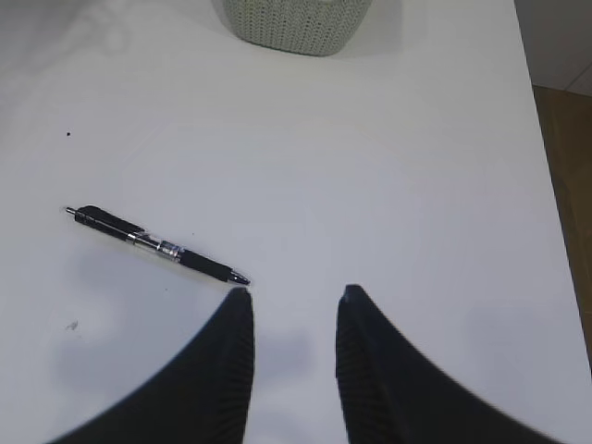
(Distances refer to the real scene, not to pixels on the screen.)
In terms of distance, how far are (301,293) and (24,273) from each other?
0.646 feet

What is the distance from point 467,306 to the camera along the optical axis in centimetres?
36.7

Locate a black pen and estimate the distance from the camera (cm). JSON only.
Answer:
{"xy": [157, 245], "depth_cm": 33.8}

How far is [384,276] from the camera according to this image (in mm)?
366

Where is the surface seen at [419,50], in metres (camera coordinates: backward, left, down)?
(-0.497, -0.133, -0.168)

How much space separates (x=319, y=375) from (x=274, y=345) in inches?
1.50

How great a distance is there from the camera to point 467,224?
15.86 inches

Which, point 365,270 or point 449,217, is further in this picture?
point 449,217

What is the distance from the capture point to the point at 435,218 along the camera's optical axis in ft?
1.311

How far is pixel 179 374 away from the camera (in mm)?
78

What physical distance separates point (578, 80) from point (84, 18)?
5.160ft

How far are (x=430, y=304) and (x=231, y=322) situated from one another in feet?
0.975

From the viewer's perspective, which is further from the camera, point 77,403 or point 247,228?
point 247,228

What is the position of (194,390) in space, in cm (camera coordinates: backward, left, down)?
(-7.3, 1.6, 3.0)

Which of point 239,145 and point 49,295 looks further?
point 239,145

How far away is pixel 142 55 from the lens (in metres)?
0.429

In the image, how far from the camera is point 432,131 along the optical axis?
0.446 meters

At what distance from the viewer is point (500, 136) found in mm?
458
